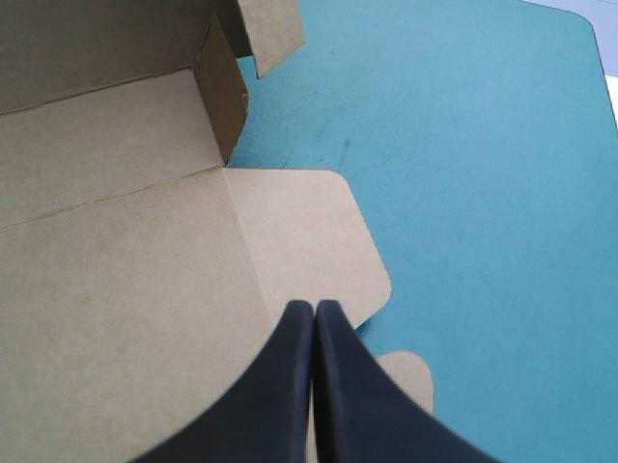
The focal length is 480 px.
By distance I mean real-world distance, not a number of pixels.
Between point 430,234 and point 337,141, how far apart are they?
138 mm

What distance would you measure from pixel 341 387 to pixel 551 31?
73.7 cm

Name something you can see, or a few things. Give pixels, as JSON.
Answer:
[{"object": "flat lid", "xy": [126, 289]}]

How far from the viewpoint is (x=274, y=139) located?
495 millimetres

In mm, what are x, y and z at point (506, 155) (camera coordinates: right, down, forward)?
(217, -59, 524)

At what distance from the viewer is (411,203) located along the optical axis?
470 millimetres

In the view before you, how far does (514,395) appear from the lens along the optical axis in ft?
1.240

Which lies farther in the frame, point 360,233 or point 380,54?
point 380,54

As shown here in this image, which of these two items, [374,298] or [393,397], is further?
[374,298]

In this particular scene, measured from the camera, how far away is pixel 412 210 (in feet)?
1.526

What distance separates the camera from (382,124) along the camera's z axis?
527 mm

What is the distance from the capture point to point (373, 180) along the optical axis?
18.91 inches

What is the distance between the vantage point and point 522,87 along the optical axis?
23.39 inches

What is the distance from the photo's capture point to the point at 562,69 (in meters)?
0.626

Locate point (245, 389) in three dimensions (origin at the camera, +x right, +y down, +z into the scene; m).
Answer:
(-0.010, 0.030, 0.079)

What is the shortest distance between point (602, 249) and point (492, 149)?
5.72 inches

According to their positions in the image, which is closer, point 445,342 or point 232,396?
point 232,396

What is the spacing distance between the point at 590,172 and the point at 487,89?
0.151 meters
